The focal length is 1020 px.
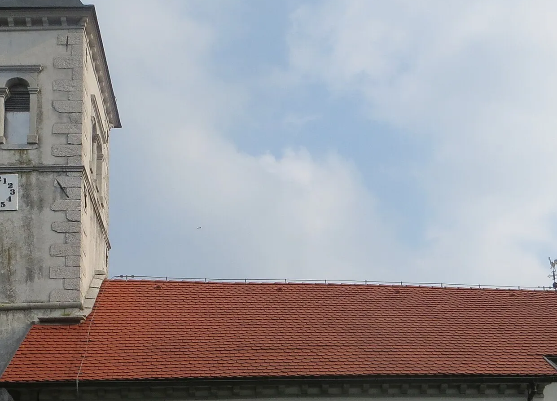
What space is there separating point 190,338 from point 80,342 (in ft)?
7.48

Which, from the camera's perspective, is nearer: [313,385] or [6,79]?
[313,385]

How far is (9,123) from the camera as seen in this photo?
2395 cm

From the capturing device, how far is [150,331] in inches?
864

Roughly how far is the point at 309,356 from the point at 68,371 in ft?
15.9

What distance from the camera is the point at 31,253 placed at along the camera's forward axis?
22830 mm

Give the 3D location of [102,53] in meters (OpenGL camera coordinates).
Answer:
(-4.55, 3.81, -26.45)

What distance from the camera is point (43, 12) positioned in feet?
79.6

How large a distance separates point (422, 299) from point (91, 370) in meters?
8.60

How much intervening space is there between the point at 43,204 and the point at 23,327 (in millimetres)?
2825

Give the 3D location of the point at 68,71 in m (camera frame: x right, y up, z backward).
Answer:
(-4.97, 3.05, -24.24)

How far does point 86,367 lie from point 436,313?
8.42 metres

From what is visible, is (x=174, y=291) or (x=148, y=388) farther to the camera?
(x=174, y=291)

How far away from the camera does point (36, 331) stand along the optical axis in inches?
858

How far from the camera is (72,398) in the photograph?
19889 millimetres

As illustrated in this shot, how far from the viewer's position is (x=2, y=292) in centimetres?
2250

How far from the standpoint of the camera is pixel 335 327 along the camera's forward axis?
74.3ft

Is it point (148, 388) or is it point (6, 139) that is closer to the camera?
point (148, 388)

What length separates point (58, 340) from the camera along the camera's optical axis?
2139cm

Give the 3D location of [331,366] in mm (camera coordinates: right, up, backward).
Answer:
(1077, -3334, -20705)

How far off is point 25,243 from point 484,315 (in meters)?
10.7
